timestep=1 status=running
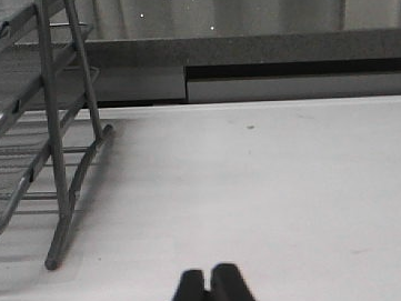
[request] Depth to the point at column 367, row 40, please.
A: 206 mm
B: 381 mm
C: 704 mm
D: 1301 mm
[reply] C: 704 mm
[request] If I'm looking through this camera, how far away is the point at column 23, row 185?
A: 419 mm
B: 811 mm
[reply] A: 419 mm
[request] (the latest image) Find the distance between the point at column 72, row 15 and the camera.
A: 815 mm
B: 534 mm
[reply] B: 534 mm
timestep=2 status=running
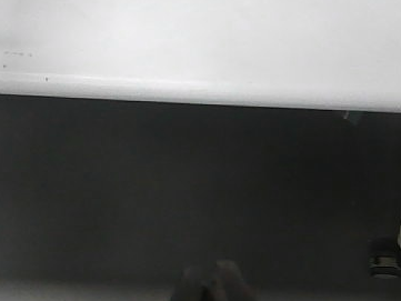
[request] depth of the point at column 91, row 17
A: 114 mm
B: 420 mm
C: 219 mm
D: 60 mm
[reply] B: 420 mm
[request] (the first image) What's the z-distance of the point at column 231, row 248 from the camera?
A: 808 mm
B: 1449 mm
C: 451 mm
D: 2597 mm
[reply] C: 451 mm
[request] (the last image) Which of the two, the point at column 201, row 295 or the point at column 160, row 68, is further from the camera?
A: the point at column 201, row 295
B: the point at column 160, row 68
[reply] B: the point at column 160, row 68
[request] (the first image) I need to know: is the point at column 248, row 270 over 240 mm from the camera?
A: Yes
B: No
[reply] A: Yes
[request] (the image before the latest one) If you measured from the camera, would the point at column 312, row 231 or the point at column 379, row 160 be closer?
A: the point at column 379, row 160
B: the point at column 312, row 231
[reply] B: the point at column 312, row 231
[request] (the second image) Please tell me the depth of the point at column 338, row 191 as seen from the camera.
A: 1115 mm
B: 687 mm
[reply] A: 1115 mm
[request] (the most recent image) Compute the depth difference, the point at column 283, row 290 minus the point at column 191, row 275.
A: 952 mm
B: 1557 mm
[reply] A: 952 mm
